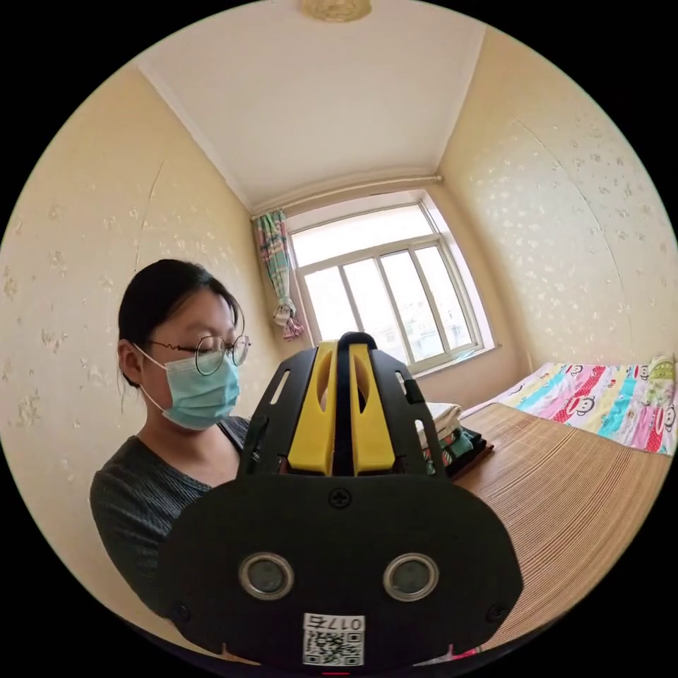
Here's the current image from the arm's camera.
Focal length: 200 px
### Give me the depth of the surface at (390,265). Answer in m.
2.15 m

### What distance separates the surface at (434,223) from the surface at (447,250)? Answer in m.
0.41 m

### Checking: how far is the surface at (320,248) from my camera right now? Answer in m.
2.21 m

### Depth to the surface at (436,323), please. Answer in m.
2.02 m

